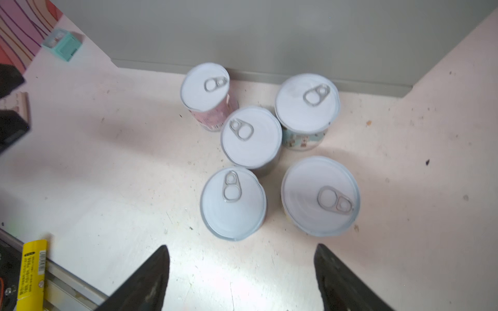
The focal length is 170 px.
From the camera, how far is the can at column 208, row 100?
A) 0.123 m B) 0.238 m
B
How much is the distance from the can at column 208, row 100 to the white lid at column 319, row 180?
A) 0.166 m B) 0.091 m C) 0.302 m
A
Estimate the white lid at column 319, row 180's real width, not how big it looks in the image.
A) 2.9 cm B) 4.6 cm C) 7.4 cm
C
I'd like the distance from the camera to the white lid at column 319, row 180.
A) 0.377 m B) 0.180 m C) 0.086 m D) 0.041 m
B
